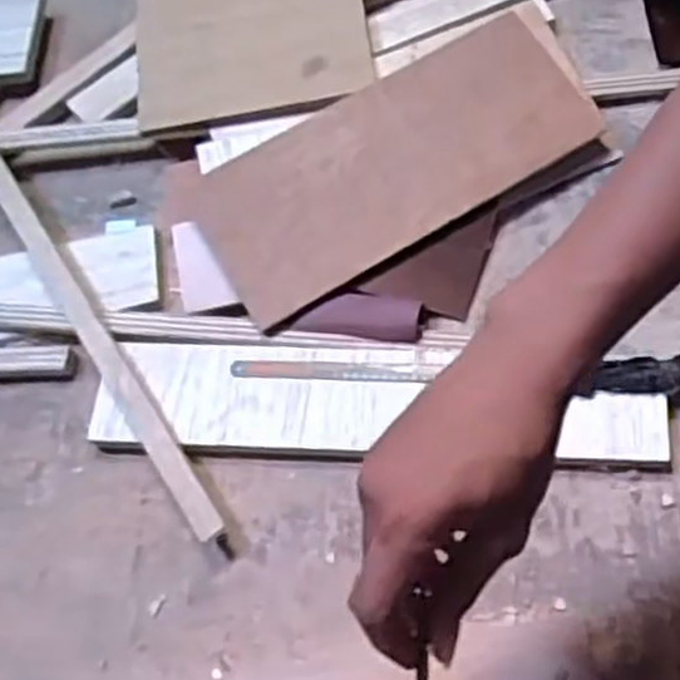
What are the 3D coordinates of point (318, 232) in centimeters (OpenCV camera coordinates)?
(-1.6, -8.2, 69.8)

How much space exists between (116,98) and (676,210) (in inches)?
23.36

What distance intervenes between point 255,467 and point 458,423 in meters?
0.293

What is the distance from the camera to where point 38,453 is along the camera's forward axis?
2.305 feet

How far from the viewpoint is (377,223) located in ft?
2.270

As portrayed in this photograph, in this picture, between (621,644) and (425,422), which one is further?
(621,644)

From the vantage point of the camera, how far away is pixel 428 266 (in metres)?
0.689

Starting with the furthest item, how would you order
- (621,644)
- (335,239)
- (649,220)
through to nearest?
(335,239), (621,644), (649,220)

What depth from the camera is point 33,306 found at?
2.414 ft

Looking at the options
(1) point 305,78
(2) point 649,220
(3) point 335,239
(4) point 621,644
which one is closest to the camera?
(2) point 649,220

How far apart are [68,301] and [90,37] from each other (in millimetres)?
346

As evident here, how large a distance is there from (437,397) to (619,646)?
26.2 centimetres

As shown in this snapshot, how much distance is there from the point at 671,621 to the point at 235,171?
448 millimetres

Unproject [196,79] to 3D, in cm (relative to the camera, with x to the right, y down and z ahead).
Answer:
(-12.2, -22.2, 77.9)

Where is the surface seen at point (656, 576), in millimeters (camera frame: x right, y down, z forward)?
(203, 151, 584)

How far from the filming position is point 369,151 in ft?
2.323

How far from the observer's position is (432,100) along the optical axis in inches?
28.10

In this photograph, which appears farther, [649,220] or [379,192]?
[379,192]

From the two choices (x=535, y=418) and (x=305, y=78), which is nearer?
(x=535, y=418)

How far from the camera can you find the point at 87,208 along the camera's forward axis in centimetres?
80.4

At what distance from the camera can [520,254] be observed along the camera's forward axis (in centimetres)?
70.5

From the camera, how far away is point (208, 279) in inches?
28.08

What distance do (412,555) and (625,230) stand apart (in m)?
0.161
